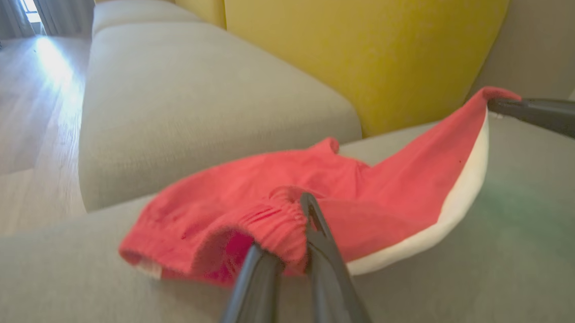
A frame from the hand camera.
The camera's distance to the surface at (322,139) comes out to 52.0 cm.
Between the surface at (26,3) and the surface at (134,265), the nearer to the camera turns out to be the surface at (134,265).
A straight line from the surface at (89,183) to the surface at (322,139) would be 40.9 cm long.
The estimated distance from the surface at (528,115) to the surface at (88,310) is 36.8 cm.
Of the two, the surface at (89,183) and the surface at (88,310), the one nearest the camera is the surface at (88,310).
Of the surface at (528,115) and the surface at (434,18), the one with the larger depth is the surface at (434,18).
